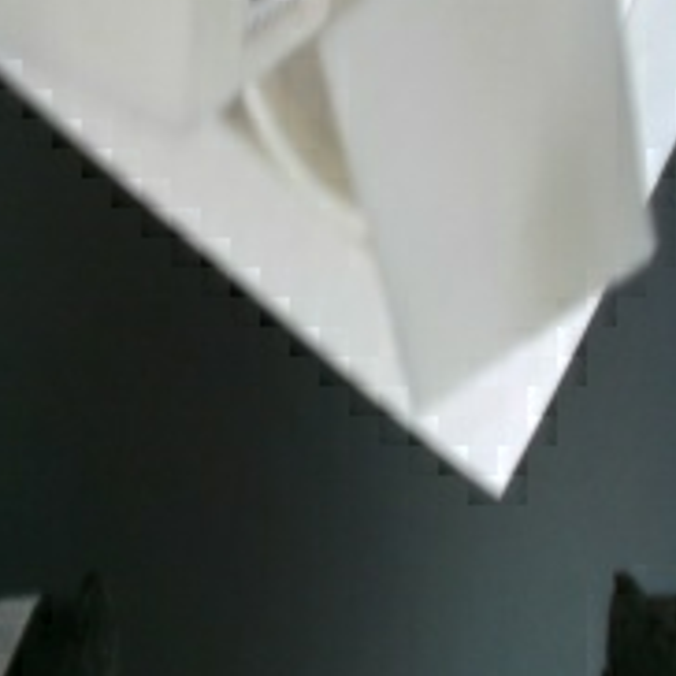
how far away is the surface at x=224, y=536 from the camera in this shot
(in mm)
226 millimeters.
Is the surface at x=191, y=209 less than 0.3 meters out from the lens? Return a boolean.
True
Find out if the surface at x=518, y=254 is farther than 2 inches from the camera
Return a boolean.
True
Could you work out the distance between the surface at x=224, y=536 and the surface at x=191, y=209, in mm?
93 millimeters.
